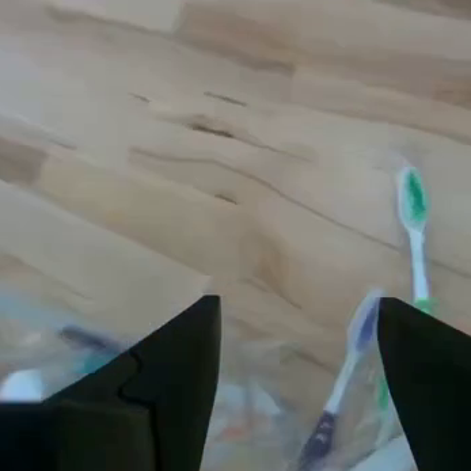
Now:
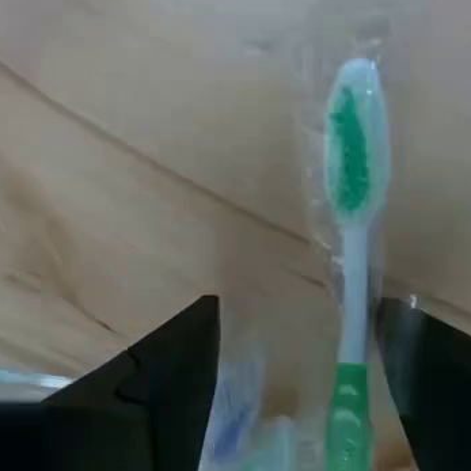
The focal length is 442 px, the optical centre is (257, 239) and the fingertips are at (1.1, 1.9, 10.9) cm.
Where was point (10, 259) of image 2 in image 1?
[249, 271]
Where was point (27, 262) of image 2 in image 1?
[258, 272]
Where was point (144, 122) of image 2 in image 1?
[327, 202]
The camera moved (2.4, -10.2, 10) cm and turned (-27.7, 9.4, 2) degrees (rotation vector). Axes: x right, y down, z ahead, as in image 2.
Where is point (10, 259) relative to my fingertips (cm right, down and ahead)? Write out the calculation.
Match in image 1: (249, 271)
Lens distortion: small
With the camera's turn undone = (249, 271) rotated by (27.7, -9.4, -2) degrees = (167, 46)
Shift in y = 46 - 259 = -213 px
Pixels from centre = 46 - 239 = -193 px
Depth = (focal length * move down - pixels from centre * move ahead) / shift = (442 * (-10.2) - (-193) * 10) / (-213) = (-4508.4 - (-1930)) / (-213) = -2578.4 / (-213) = 12.1 cm
Right of the camera = (x - centre x) * depth / focal length = (10 - 257) * 12.1 / 442 = -6.8 cm
Down from the camera = (y - centre y) * depth / focal length = (259 - 239) * 12.1 / 442 = 0.5 cm
Offset = (right, down, depth) - fingertips = (-6.8, 0.5, 12.1) - (1.1, 1.9, 10.9) = (-7.9, -1.4, 1.2) cm
Between the fingers? no
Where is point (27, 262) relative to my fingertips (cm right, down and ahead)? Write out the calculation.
Match in image 1: (258, 272)
Lens distortion: small
With the camera's turn undone = (258, 272) rotated by (27.7, -9.4, -2) degrees = (177, 47)
Shift in y = 47 - 262 = -215 px
Pixels from centre = 47 - 239 = -192 px
Depth = (focal length * move down - pixels from centre * move ahead) / shift = (442 * (-10.2) - (-192) * 10) / (-215) = (-4508.4 - (-1920)) / (-215) = -2588.4 / (-215) = 12.0 cm
Right of the camera = (x - centre x) * depth / focal length = (27 - 257) * 12.0 / 442 = -6.2 cm
Down from the camera = (y - centre y) * depth / focal length = (262 - 239) * 12.0 / 442 = 0.6 cm
Offset = (right, down, depth) - fingertips = (-6.2, 0.6, 12.0) - (1.1, 1.9, 10.9) = (-7.3, -1.3, 1.1) cm
Between the fingers? no
